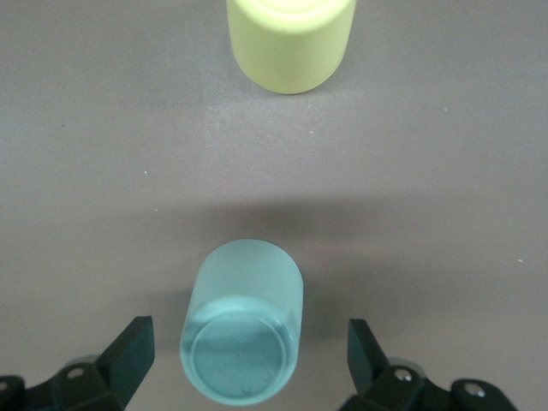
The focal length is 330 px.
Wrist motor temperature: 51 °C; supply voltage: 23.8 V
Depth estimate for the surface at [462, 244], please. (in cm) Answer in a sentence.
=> The distance between the lens and the surface at [462, 244] is 22.5 centimetres.
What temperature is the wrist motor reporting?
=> The wrist motor is reporting 51 °C.
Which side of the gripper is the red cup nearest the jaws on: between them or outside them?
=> Between them, but it's light blue, not red
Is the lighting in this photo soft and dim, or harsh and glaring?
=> Soft and fairly dim
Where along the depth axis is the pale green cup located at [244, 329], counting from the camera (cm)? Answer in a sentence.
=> In camera coordinates, the pale green cup located at [244, 329] has a depth of 15.0 centimetres.
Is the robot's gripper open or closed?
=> Open
